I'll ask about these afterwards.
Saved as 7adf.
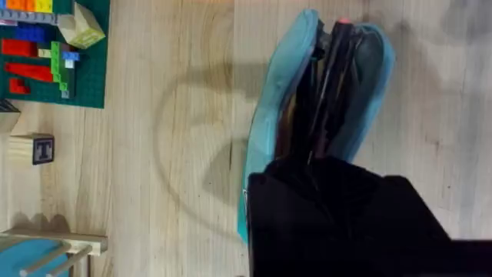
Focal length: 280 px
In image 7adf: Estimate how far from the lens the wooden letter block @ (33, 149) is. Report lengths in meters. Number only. 0.299
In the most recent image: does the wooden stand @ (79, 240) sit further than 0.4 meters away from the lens No.
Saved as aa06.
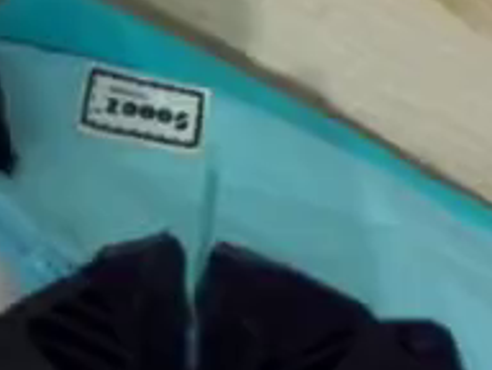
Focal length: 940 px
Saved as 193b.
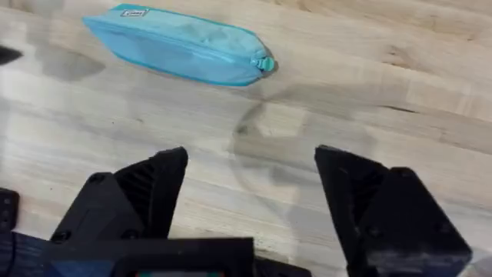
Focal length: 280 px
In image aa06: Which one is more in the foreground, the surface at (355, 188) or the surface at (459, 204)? surface at (355, 188)
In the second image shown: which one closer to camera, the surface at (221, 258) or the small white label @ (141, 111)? surface at (221, 258)
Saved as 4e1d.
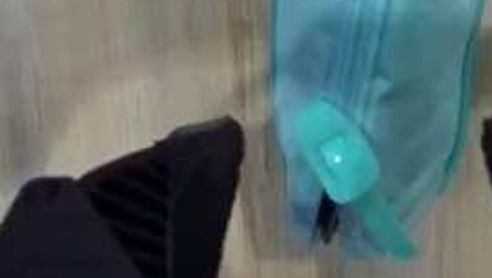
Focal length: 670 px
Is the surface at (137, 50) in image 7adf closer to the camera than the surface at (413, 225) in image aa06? No.
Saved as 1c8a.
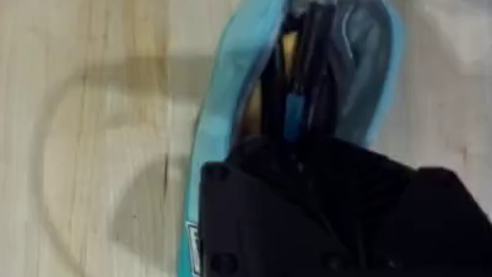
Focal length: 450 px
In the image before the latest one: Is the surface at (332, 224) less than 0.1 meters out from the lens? No.
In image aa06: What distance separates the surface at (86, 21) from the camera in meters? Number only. 0.261
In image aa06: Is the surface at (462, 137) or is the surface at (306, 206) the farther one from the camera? surface at (462, 137)
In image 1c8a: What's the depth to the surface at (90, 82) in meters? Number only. 0.318
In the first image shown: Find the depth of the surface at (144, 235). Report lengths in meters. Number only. 0.324
